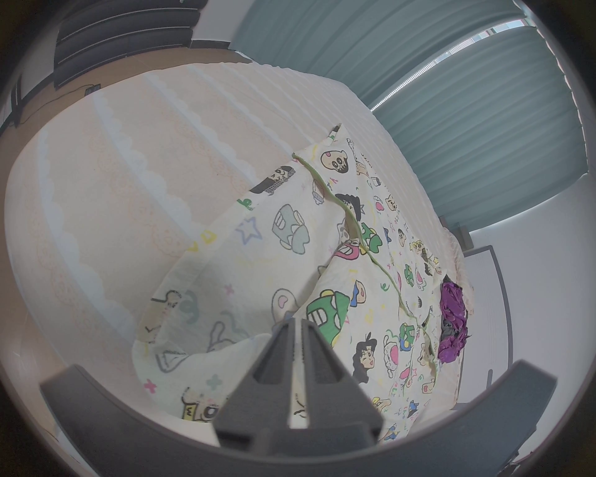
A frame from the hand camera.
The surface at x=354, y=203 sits 0.207 m from the camera.
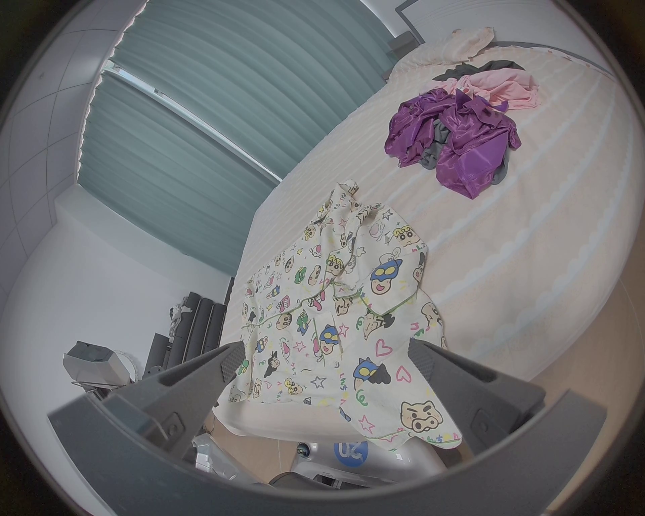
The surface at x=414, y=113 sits 0.313 m from the camera.
